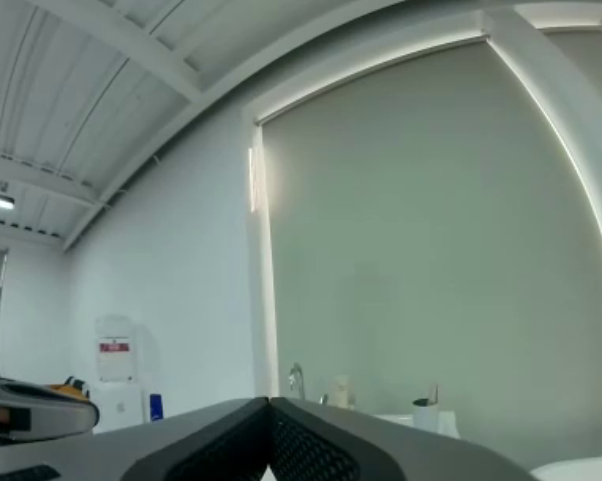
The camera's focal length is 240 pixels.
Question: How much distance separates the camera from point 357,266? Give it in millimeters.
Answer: 998 mm

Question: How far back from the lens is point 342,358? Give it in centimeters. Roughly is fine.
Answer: 90 cm

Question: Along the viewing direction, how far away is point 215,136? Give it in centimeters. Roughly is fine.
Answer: 155 cm

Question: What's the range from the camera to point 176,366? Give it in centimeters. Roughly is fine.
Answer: 112 cm

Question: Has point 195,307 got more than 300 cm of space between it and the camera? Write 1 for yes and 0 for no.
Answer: 0

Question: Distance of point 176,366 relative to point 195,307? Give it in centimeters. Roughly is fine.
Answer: 38 cm

